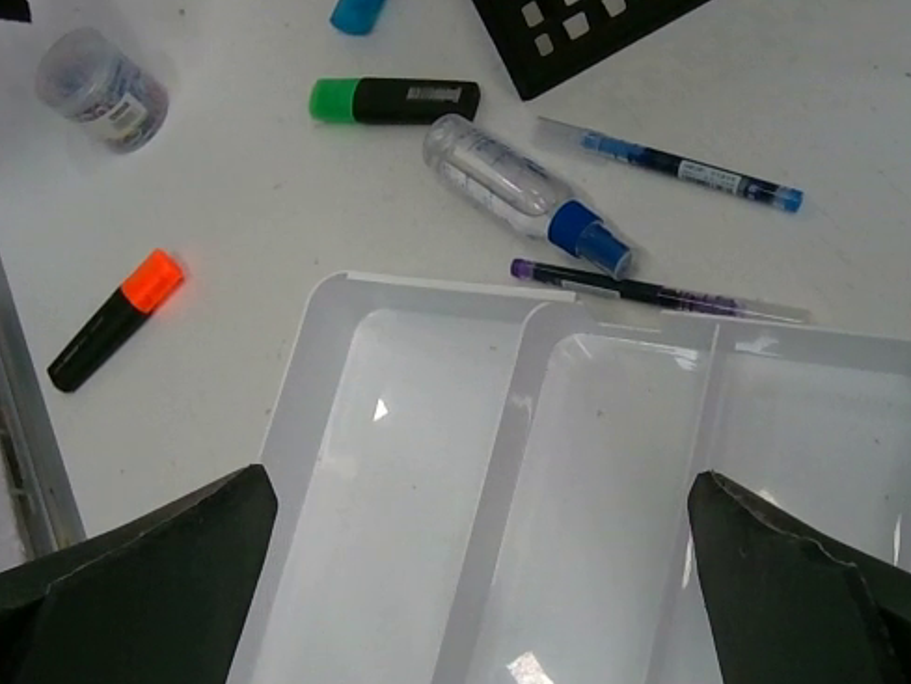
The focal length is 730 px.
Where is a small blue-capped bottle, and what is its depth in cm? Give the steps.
Location: (470, 163)
Edges: (512, 226), (548, 171)
Apparent size = sqrt((548 - 512)**2 + (226 - 171)**2) = 66 px
Physical size ~ 3.1 cm
Distance = focal length * physical size / apparent size = 730 * 3.1 / 66 = 34.3 cm
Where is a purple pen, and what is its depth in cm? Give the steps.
Location: (673, 302)
Edges: (511, 269), (808, 322)
Apparent size = sqrt((808 - 511)**2 + (322 - 269)**2) = 302 px
Physical size ~ 14.1 cm
Distance = focal length * physical size / apparent size = 730 * 14.1 / 302 = 34.1 cm
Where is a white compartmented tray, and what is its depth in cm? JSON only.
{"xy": [475, 658], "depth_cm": 31.8}
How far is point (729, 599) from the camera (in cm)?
12.7
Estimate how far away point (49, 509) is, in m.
0.455
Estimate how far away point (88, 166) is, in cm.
51.5
